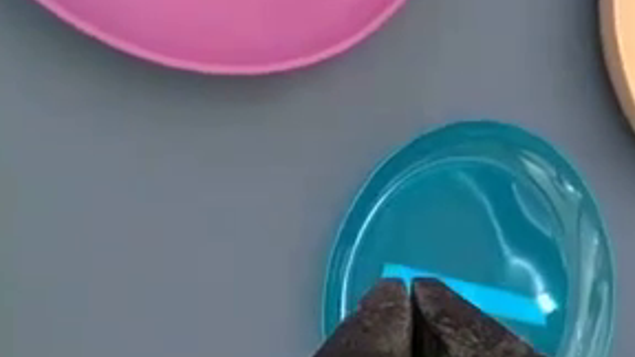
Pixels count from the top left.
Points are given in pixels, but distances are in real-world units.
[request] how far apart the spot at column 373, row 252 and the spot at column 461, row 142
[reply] Roughly 63 millimetres.
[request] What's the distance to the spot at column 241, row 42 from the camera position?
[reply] Roughly 251 millimetres.
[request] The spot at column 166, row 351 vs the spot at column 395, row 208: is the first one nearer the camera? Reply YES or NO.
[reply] YES.
